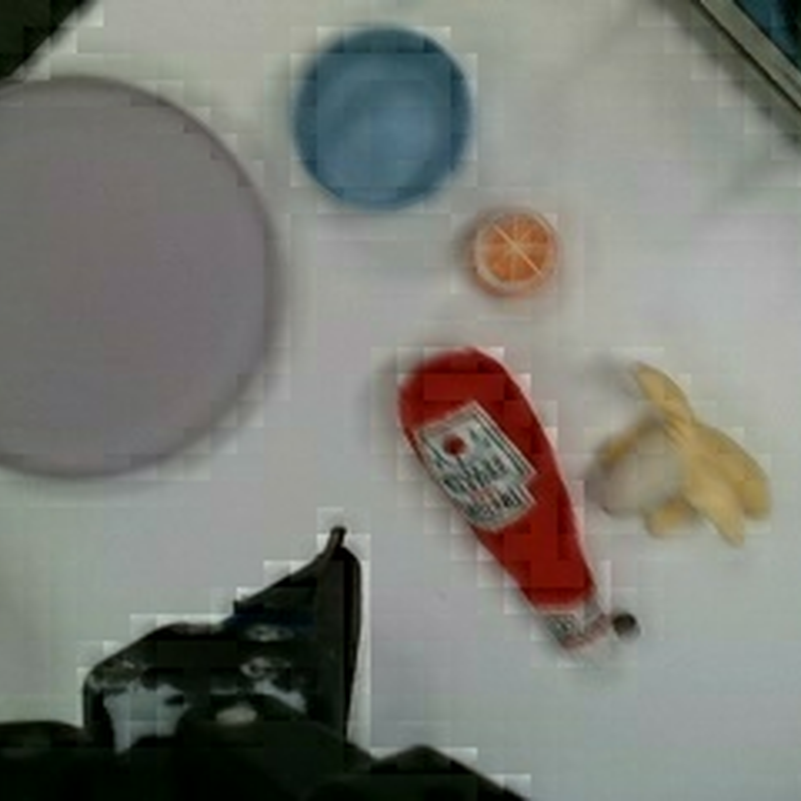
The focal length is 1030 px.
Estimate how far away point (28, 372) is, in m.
0.617
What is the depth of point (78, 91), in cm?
61.0
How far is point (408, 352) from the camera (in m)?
0.634
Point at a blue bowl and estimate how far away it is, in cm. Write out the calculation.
Location: (382, 101)
Endpoints: (295, 118), (468, 118)
Apparent span = 468 - 295 = 173 px
Physical span ≈ 10.3 cm
Depth = focal length × physical span / apparent span = 1030 × 10.3 / 173 = 61.3 cm
